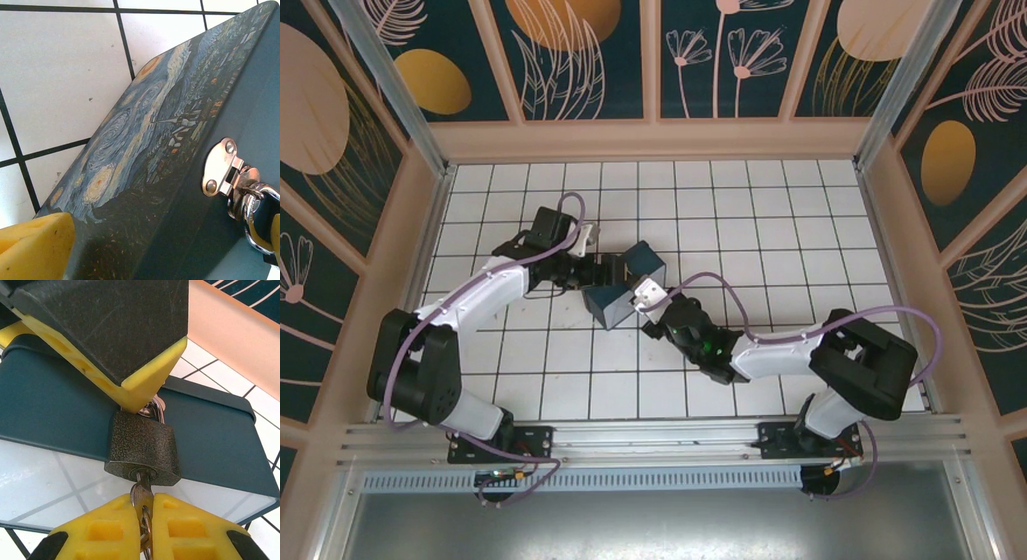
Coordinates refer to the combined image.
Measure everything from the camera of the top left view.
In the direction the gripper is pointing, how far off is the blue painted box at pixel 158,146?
Roughly 2.2 cm

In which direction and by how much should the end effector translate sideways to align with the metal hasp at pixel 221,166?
1.8 cm to the right

